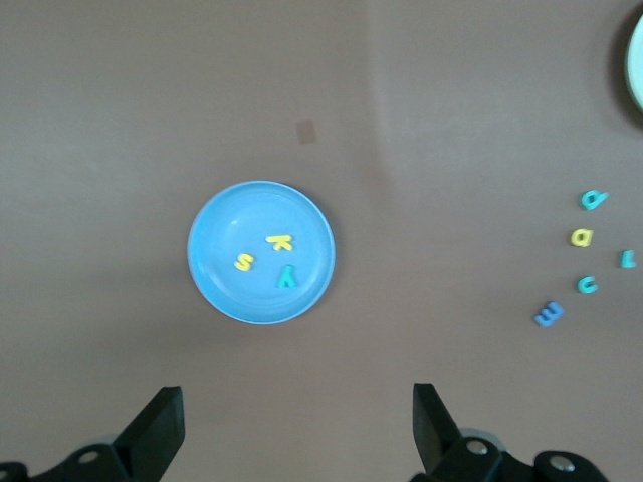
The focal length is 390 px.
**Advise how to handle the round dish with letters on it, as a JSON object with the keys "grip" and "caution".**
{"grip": "pinch the rim gently", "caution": "keep it level so the letters don't slide off"}

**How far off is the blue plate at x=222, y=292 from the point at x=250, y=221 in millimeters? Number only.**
109

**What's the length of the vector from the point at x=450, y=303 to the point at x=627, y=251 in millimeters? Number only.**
268

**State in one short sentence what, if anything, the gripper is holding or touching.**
The gripper isn't holding or touching anything.

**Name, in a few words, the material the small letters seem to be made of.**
Probably plastic or foam

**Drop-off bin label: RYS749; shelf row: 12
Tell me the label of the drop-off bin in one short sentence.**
The drop-off bin's label is RYS749.

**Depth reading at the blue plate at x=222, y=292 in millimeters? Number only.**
553

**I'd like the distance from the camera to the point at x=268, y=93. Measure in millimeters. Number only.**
526

